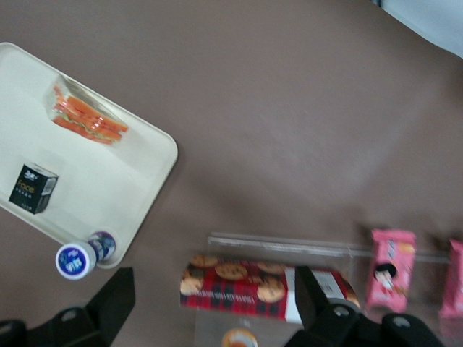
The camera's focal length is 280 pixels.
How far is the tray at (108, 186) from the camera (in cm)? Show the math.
True span ~ 26.9 cm
Opposite edges: (21, 218), (95, 92)
Span in the image = sqrt((95 - 21)**2 + (218 - 92)**2) = 146 px
Depth = focal length * true span / span in the image = 280 * 26.9 / 146 = 51.6 cm
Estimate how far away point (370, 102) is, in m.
0.45
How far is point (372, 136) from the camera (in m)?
0.45
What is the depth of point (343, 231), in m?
0.47
